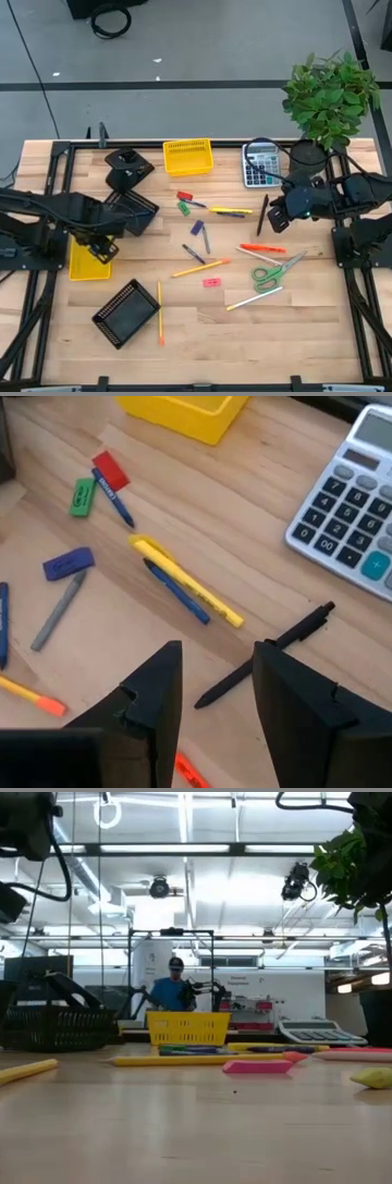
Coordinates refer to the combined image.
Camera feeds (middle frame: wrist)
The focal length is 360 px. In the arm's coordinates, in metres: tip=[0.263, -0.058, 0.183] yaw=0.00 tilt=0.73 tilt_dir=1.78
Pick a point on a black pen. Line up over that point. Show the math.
Black pen: pixel (304, 627)
Where the gripper would land: (245, 698)
Error right in the picture ~ 0.052 m
Error up in the picture ~ 0.057 m
Picture right, in the arm's axes = (cos(yaw), sin(yaw)) = (cos(0.00), sin(0.00)) = (1.000, 0.000)
Picture up, in the arm's axes = (-sin(yaw), cos(yaw)) = (0.000, 1.000)
Move = error right * picture right + error up * picture up = 0.052 * (1.000, 0.000) + 0.057 * (0.000, 1.000) = (0.052, 0.057) m
New position = tip + move = (0.263, -0.058) + (0.052, 0.057) = (0.315, -0.001) m
Length of the move = sqrt(0.052**2 + 0.057**2) = 0.077 m
Lined up before moving (within 0.02 m)? 0.077 >= 0.02, so no
